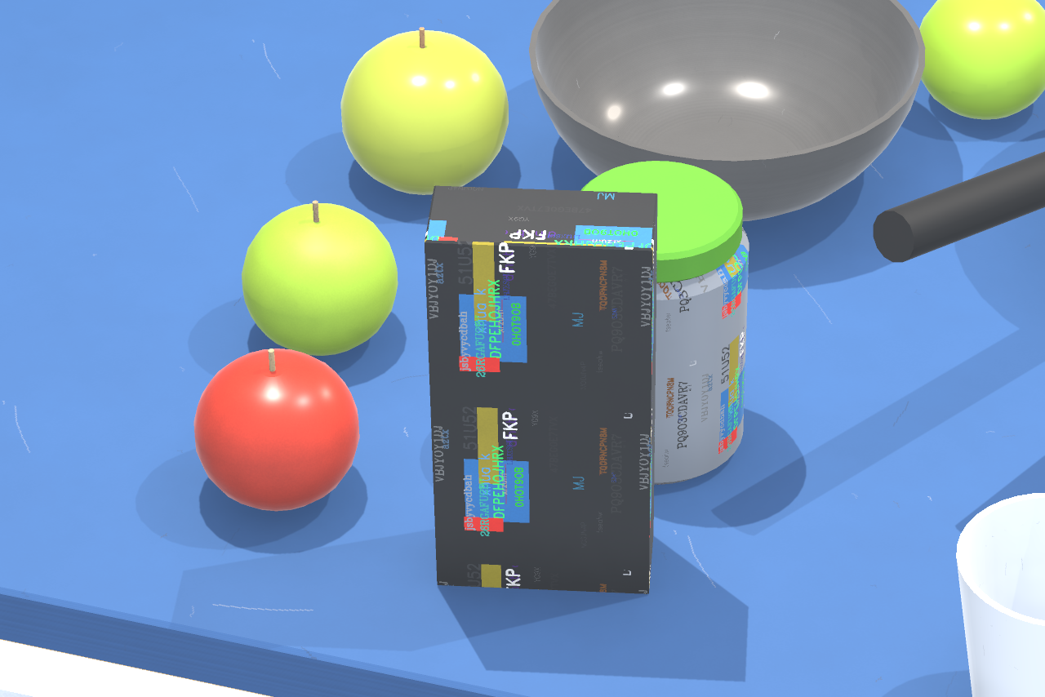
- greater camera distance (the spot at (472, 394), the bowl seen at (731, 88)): the bowl seen at (731, 88)
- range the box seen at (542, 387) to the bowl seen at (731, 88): 0.38 m
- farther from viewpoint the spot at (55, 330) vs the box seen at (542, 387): the spot at (55, 330)
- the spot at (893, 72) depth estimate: 1.69 m
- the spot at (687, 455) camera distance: 1.50 m
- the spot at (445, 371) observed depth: 1.40 m
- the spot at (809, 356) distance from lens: 1.59 m
